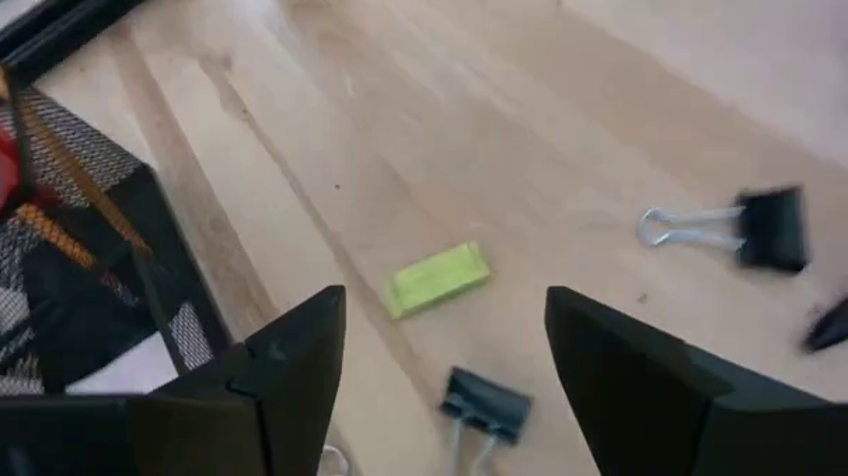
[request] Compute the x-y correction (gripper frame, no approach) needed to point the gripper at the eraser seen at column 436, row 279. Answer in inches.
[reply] right: 0.2 in / down: 1.6 in
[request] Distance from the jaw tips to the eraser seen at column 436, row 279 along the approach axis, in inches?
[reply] 3.6 in
